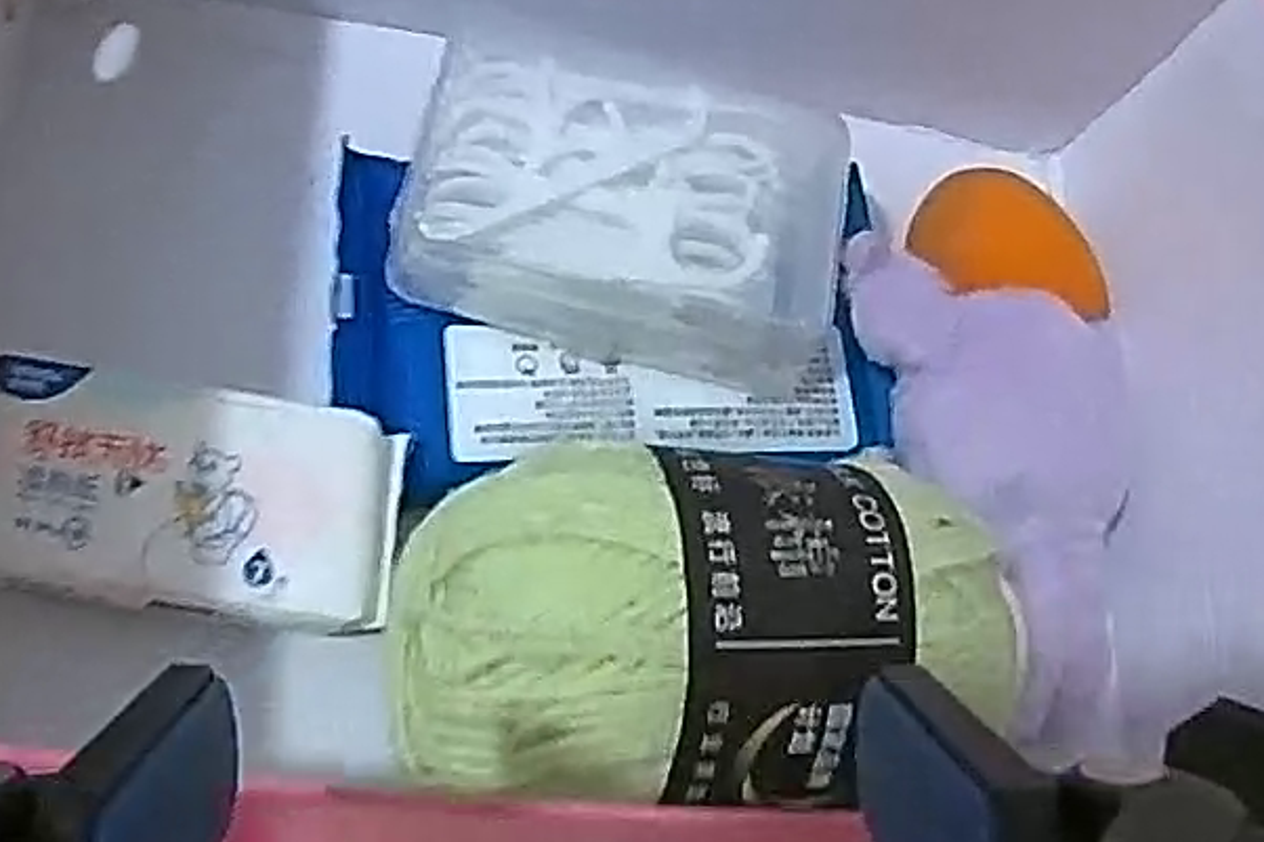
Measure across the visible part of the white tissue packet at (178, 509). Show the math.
Real size ≈ 4.2 cm
Edge pixels: (162, 607), (198, 388)
Size in pixels = sqrt((198 - 162)^2 + (607 - 388)^2) = 222 px
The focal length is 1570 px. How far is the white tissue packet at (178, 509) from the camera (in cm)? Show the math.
Distance = focal length * real size / size in pixels = 1570 * 4.2 / 222 = 29.7 cm
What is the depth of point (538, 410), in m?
0.32
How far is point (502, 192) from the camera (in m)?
0.31
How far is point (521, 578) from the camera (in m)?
0.26
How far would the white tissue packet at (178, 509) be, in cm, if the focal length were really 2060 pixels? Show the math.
Distance = focal length * real size / size in pixels = 2060 * 4.2 / 222 = 39.0 cm
